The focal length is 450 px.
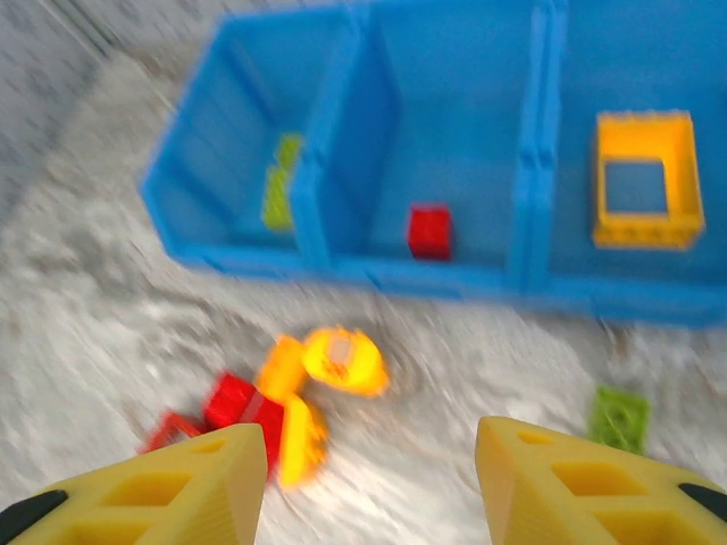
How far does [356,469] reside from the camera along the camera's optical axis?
0.329 meters

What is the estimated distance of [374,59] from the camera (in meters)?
0.382

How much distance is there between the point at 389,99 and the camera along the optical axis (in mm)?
426

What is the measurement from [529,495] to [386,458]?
0.281m

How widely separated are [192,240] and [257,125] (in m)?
0.154

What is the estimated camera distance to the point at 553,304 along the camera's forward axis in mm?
298

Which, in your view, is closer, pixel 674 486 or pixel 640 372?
pixel 674 486

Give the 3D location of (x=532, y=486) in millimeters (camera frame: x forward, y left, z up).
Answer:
(64, -24, -31)

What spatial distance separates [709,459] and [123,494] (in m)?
0.333

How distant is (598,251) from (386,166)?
0.203 meters

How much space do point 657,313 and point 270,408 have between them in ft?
0.906

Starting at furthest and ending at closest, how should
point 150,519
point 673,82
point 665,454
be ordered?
point 673,82 → point 665,454 → point 150,519

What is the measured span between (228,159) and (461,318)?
0.277 m

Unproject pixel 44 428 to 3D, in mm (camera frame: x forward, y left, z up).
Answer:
(427, 312, -152)

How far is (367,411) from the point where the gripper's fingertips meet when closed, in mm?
262

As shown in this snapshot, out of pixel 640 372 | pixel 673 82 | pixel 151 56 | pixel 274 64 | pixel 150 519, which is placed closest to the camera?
pixel 150 519

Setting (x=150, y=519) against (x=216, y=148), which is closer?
(x=150, y=519)

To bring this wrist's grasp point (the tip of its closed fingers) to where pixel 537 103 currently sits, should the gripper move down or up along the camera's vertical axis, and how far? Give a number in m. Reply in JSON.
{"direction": "up", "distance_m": 0.143}

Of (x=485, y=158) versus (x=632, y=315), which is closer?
(x=632, y=315)

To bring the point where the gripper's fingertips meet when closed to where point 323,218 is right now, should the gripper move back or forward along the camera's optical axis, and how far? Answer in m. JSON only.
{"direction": "forward", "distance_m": 0.228}

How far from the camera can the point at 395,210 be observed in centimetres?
40.9

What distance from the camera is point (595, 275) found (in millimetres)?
334

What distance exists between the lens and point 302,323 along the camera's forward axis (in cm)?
39.4

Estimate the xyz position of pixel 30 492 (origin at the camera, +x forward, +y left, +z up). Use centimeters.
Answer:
(40.2, 30.6, -20.0)

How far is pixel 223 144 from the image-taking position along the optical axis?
435 millimetres

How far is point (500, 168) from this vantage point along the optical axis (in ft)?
1.296

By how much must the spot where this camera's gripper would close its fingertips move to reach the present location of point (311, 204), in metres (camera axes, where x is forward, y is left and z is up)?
(0.217, 0.038, 0.083)
